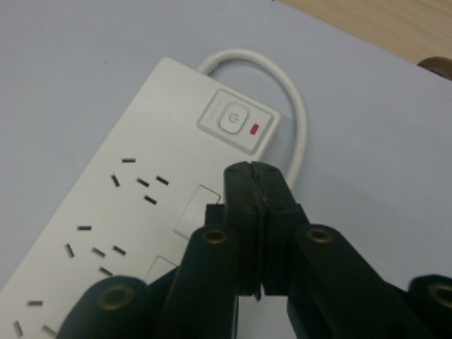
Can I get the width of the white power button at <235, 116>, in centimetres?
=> 1.3
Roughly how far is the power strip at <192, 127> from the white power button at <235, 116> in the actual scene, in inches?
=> 1.0
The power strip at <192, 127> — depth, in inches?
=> 7.0
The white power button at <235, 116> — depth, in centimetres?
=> 17.8
